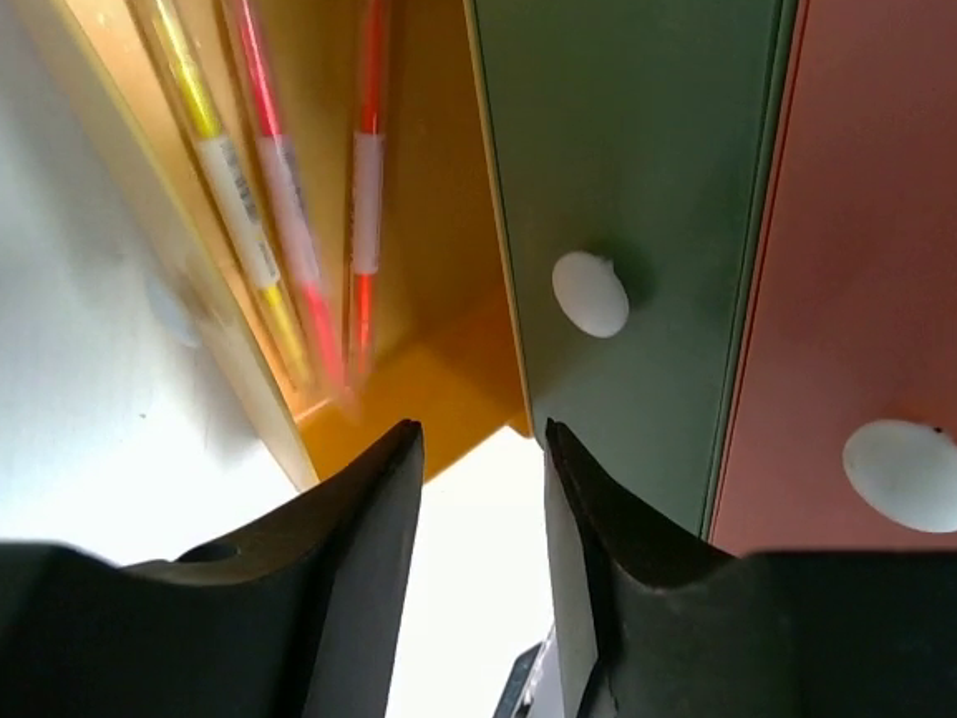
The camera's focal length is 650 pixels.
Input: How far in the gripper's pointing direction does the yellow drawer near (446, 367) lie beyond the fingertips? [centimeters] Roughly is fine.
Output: ~8 centimeters
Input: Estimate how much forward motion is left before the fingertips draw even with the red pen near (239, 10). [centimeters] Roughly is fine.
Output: ~10 centimeters
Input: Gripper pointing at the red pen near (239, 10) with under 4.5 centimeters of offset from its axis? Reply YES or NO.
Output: NO
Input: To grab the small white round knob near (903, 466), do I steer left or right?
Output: right
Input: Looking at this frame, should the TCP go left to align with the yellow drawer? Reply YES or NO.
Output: YES
